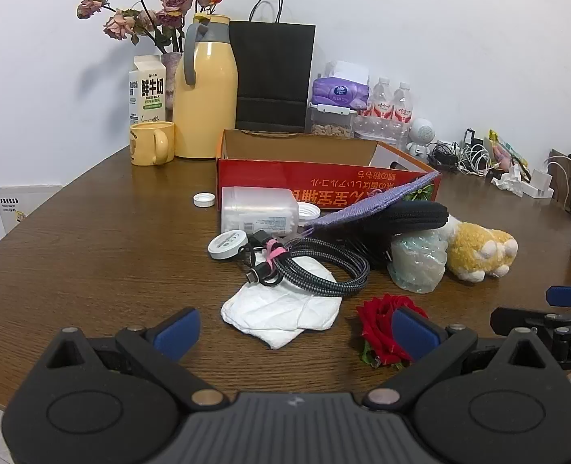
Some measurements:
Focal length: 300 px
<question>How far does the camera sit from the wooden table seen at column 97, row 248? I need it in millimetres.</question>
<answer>Roughly 285 mm</answer>
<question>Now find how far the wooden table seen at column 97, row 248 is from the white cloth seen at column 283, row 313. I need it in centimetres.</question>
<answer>Roughly 22.0 cm</answer>
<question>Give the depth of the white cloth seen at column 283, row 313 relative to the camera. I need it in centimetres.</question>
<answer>Roughly 21.6 cm</answer>
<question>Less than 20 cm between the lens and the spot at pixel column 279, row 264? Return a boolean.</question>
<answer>False</answer>
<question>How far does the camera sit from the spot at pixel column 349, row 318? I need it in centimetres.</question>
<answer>Roughly 23.2 cm</answer>
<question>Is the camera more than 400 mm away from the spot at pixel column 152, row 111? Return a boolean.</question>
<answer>True</answer>
